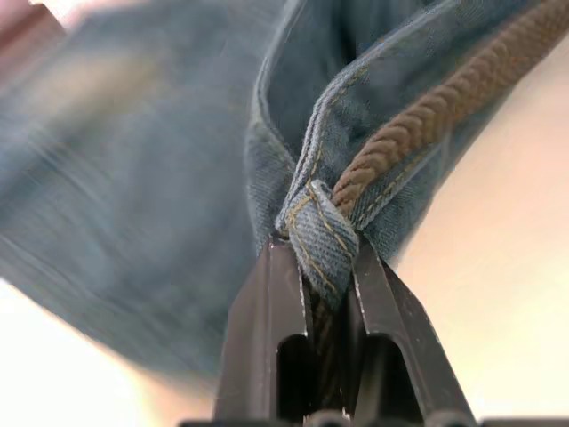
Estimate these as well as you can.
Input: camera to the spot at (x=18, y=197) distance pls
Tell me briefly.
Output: The spot at (x=18, y=197) is at a depth of 0.200 meters.
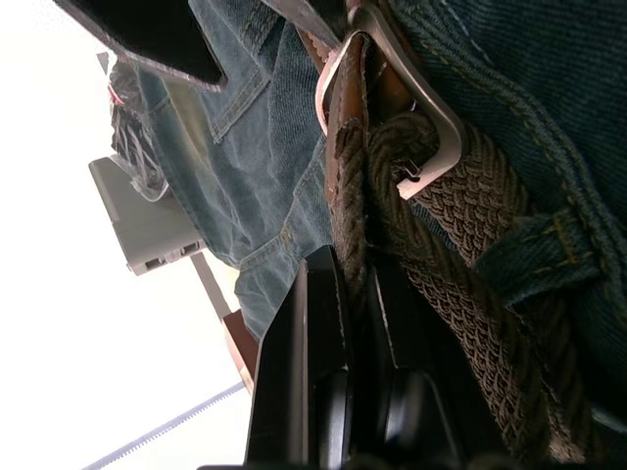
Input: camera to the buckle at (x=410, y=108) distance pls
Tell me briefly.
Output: The buckle at (x=410, y=108) is at a depth of 0.097 meters.
